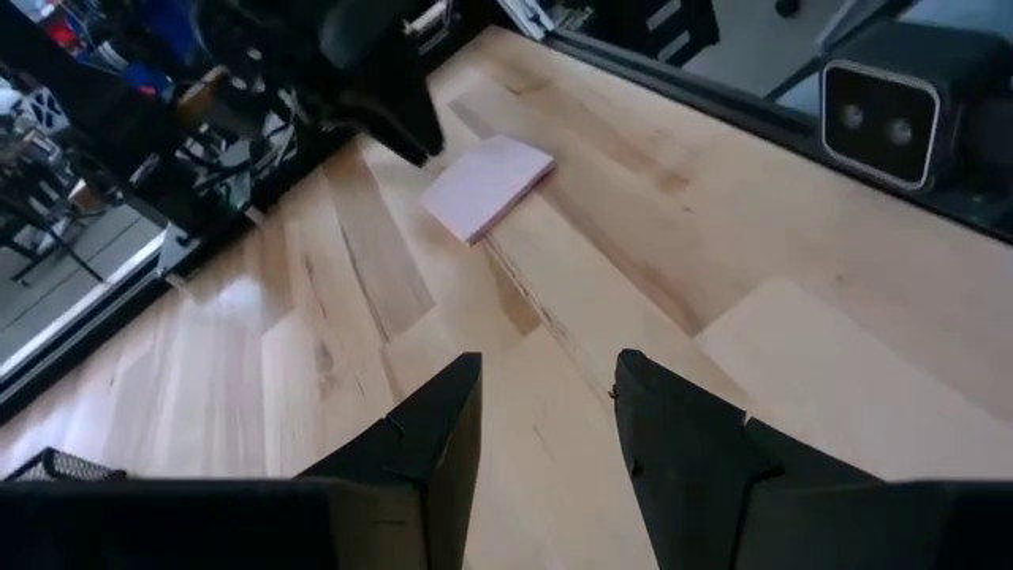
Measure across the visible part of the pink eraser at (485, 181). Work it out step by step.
True size: about 7.8 cm
Endpoints: (442, 223), (523, 145)
Apparent size = sqrt((523 - 442)^2 + (223 - 145)^2) = 112 px
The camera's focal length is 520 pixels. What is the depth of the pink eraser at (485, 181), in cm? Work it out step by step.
Distance = focal length * true size / apparent size = 520 * 7.8 / 112 = 36.2 cm
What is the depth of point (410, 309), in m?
0.317
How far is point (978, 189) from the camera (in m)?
0.181
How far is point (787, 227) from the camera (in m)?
0.219
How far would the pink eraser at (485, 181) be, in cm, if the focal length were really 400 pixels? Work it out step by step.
Distance = focal length * true size / apparent size = 400 * 7.8 / 112 = 27.9 cm
